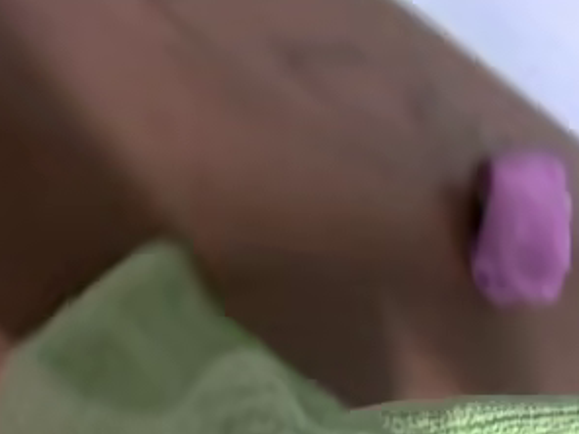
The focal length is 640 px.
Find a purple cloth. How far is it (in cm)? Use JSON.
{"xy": [521, 251], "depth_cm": 54.4}
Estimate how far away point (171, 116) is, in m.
0.32
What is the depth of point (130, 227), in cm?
29.5
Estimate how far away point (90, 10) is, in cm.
29.6
